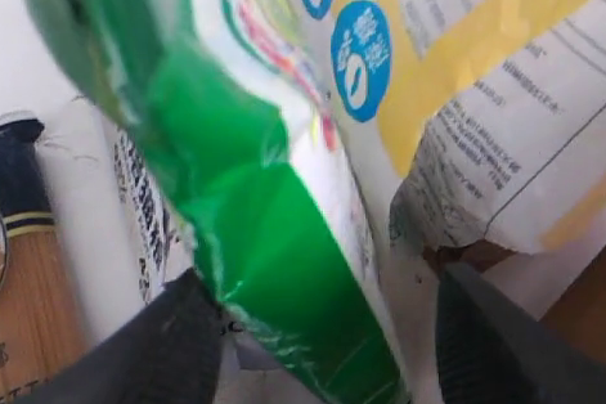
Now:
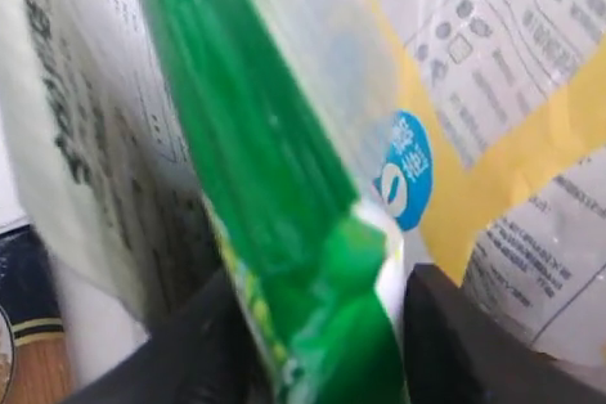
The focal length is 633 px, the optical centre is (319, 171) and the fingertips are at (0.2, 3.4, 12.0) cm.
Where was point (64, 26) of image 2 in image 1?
out of view
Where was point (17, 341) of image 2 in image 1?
[9, 232]
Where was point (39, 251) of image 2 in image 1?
[27, 147]
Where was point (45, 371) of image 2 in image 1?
[38, 260]
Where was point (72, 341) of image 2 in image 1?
[66, 234]
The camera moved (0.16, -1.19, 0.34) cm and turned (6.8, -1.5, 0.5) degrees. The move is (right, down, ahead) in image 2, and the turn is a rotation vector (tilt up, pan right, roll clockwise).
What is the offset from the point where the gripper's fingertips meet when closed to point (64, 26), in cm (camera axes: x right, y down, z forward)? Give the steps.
In image 1: out of view, so can't triangulate
Estimated depth ≈ 12.4 cm
Right of the camera = (x - centre x) × depth / focal length = (64 - 319) × 12.4 / 633 = -5.0 cm
Down from the camera = (y - centre y) × depth / focal length = (26 - 171) × 12.4 / 633 = -2.8 cm
Offset = (right, down, depth) - fingertips = (-5.0, -2.8, 12.4) - (0.2, 3.4, 12.0) = (-5.2, -6.2, 0.4) cm
Would closing now pinch that exact spot? no
